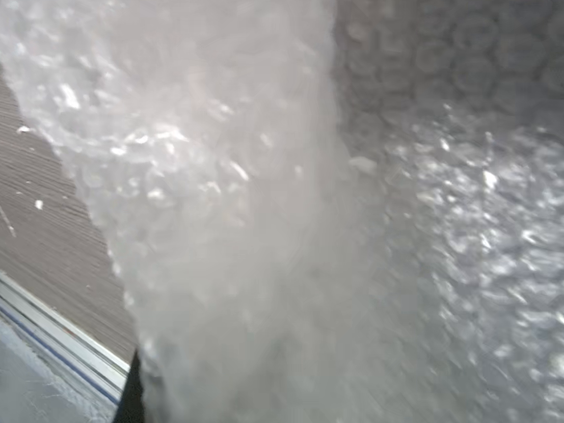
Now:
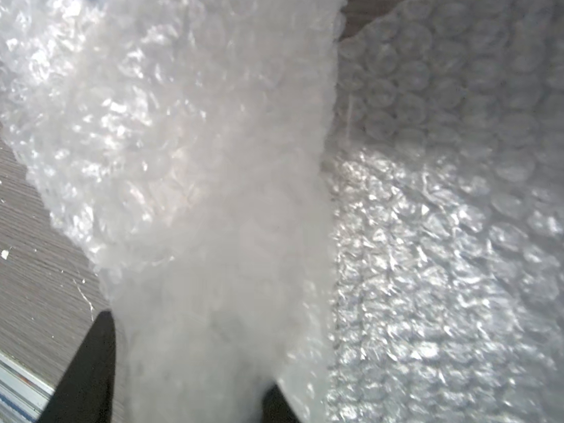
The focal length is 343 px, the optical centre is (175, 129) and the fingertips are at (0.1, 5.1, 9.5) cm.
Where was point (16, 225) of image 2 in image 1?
[46, 173]
